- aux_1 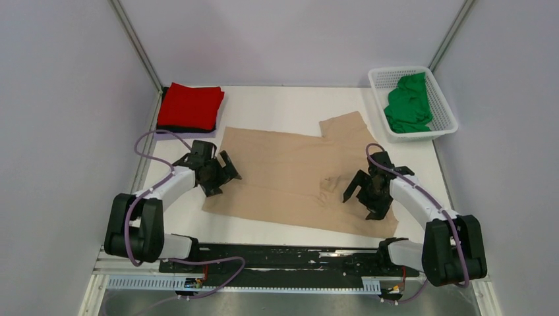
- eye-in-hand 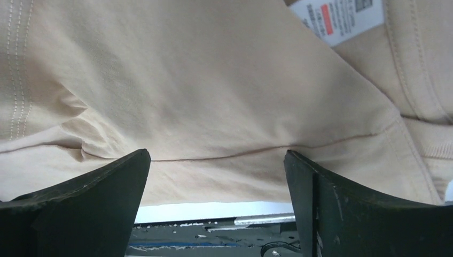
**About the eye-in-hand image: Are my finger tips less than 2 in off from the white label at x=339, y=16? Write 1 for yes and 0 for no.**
0

